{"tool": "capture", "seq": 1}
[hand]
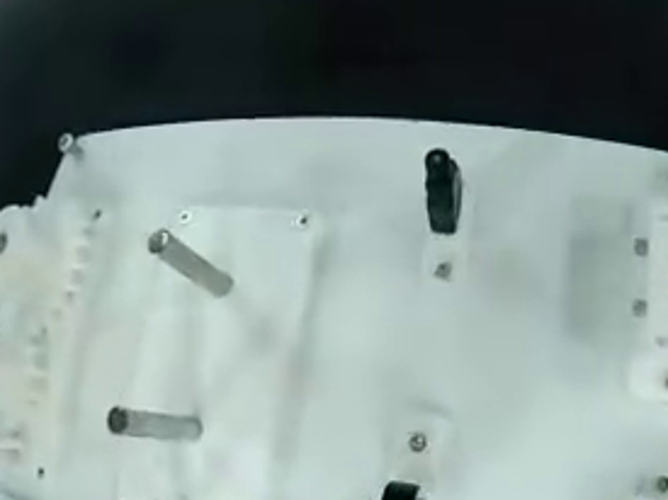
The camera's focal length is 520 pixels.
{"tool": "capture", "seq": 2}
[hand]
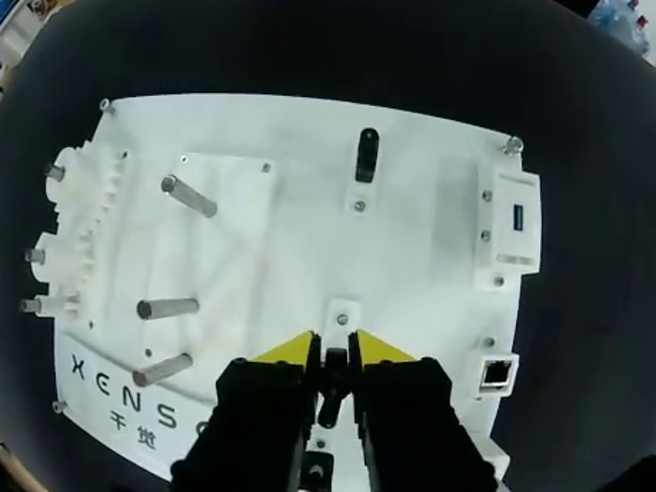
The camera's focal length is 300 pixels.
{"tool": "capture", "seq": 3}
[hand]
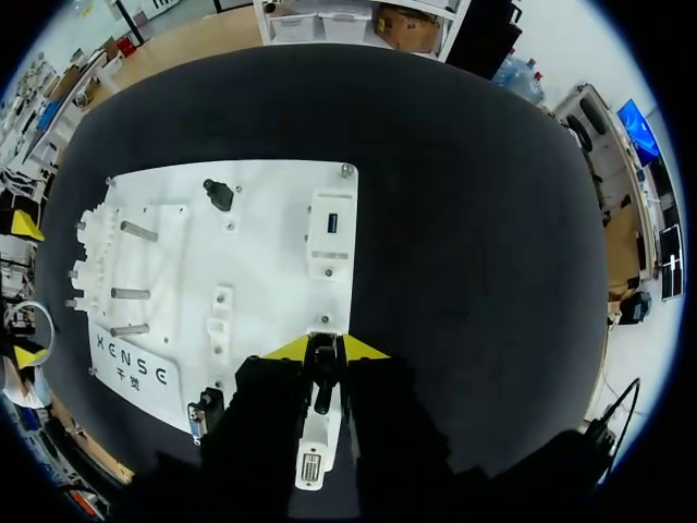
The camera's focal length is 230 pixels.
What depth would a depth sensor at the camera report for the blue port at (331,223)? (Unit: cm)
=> 14 cm
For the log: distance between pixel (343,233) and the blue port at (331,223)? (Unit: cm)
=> 1 cm
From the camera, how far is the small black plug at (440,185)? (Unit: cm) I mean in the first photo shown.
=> 13 cm
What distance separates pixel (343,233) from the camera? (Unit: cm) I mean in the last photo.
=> 14 cm
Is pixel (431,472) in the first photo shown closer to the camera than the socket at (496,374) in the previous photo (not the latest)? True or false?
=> False
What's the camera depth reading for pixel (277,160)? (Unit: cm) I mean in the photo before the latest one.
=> 15 cm
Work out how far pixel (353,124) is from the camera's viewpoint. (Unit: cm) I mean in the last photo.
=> 19 cm
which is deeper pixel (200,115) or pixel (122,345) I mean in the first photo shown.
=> Pixel (200,115)
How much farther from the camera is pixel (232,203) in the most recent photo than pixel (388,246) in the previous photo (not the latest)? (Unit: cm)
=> 2 cm
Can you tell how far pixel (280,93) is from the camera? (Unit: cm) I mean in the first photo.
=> 22 cm
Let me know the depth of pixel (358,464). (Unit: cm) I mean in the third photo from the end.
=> 15 cm
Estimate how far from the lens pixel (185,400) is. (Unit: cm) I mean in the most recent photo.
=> 14 cm
